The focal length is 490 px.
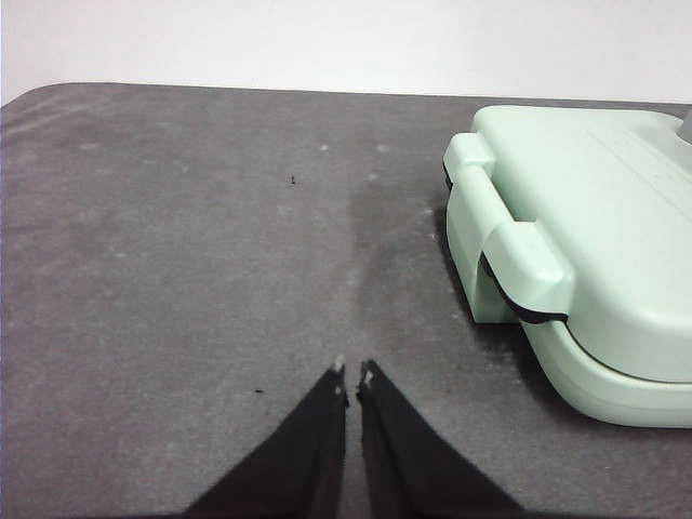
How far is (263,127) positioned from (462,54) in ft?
0.984

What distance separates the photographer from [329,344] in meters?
0.286

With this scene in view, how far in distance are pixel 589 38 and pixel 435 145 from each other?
31.2 cm

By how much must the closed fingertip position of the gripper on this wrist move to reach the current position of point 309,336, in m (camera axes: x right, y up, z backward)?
(-0.027, -0.016, -0.167)

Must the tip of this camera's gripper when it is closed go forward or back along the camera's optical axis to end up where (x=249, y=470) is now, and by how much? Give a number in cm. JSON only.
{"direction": "back", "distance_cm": 4.7}

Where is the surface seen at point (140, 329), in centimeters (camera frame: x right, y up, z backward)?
(-12.5, -4.1, -28.9)

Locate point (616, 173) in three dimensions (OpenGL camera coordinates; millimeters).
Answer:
(152, 50, -286)

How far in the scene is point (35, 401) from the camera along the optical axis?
244mm

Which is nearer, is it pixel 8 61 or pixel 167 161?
pixel 167 161

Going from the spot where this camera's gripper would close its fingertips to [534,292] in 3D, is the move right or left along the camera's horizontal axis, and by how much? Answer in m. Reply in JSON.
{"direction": "right", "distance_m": 0.081}

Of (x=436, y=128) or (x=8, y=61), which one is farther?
(x=8, y=61)

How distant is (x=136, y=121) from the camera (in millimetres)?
550

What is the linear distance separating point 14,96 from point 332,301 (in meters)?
0.602

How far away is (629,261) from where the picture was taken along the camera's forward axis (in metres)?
0.215

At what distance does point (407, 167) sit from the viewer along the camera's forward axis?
488 millimetres

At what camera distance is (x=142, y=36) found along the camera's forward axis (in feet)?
2.051

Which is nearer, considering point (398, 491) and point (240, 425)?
point (398, 491)

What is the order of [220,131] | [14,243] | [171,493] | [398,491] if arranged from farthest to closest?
[220,131]
[14,243]
[171,493]
[398,491]

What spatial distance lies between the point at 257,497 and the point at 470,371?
221mm

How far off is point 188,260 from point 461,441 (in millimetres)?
217

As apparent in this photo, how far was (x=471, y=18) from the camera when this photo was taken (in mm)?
641

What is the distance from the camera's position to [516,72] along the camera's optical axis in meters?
0.684

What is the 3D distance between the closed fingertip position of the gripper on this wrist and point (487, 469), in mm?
137

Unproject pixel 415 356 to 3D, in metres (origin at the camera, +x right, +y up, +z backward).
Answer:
(0.035, -0.055, -0.282)

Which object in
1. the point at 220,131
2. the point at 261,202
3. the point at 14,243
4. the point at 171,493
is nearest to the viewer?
the point at 171,493

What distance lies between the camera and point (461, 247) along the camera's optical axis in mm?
317

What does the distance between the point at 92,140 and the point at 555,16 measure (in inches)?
22.91
